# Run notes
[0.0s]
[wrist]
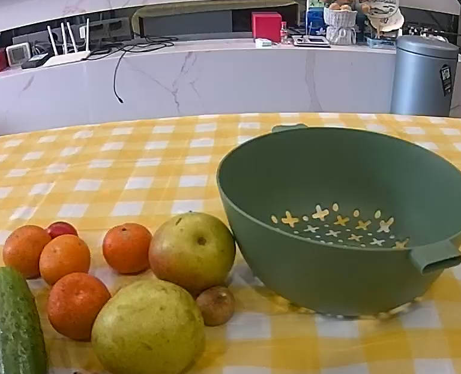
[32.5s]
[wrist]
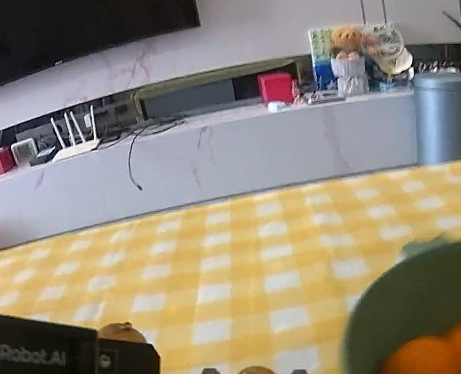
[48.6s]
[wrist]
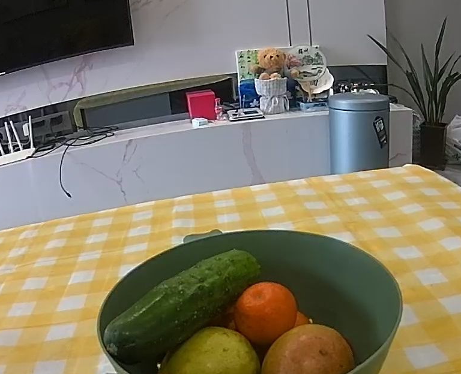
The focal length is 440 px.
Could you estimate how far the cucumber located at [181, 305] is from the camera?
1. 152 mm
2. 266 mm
2

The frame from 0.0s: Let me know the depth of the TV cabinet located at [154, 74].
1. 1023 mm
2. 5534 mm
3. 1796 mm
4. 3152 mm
3

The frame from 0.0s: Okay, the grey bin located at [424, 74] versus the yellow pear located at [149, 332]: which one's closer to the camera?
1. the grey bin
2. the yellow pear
2

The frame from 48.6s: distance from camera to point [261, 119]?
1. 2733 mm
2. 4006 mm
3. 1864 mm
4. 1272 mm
3

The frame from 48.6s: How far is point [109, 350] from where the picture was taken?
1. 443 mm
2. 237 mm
2

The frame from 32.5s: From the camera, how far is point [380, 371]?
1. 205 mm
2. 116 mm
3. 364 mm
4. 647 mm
1

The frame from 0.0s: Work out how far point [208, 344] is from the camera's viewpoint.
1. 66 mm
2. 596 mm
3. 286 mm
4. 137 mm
3

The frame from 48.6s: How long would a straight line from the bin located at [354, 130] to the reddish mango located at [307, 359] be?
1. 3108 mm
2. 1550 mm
2

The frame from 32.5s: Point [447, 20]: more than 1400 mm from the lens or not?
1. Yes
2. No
1

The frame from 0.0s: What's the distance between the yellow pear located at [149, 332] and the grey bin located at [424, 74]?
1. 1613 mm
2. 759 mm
1

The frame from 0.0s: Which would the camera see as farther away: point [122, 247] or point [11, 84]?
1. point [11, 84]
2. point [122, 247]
1

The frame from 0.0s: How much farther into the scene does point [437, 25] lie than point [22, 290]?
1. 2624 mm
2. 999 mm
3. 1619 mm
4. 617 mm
3

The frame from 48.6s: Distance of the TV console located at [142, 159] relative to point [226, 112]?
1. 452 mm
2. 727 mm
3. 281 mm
1

